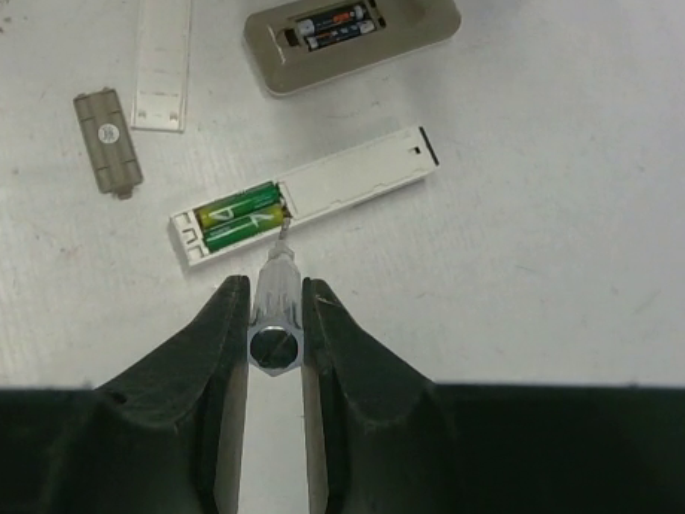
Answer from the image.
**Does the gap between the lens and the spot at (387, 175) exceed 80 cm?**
No

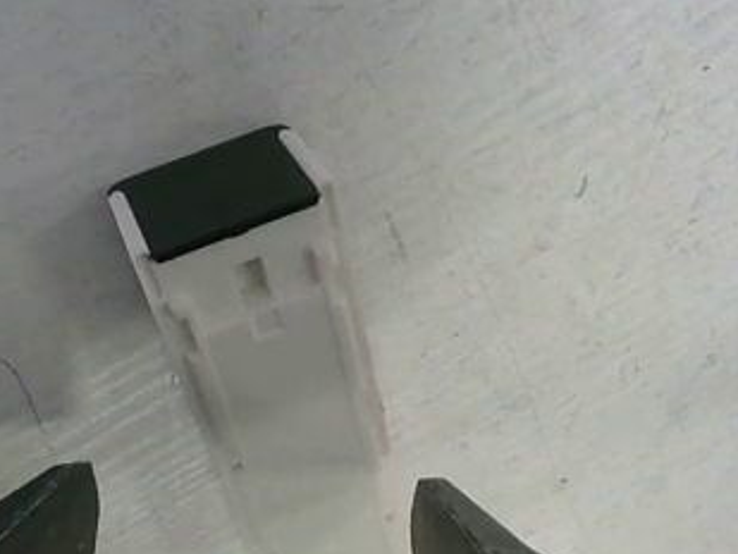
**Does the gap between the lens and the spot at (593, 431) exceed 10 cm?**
Yes

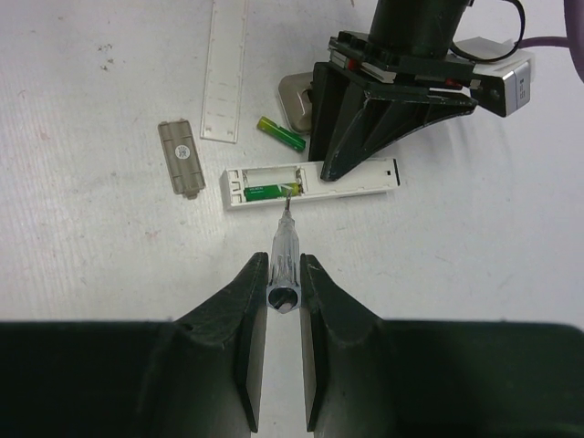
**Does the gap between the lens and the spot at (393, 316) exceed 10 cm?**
Yes

